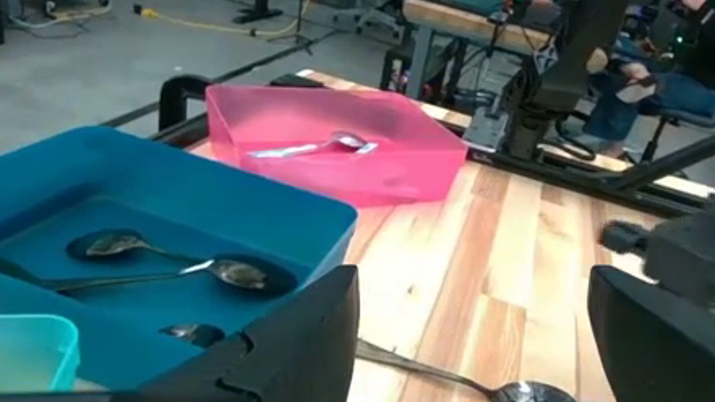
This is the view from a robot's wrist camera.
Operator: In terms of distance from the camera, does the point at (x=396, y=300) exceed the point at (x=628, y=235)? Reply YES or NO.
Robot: YES
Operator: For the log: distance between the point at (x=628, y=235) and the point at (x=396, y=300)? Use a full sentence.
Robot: The distance of the point at (x=628, y=235) from the point at (x=396, y=300) is about 7.5 inches.
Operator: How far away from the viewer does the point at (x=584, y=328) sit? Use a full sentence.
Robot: In camera coordinates, the point at (x=584, y=328) has a depth of 17.2 inches.
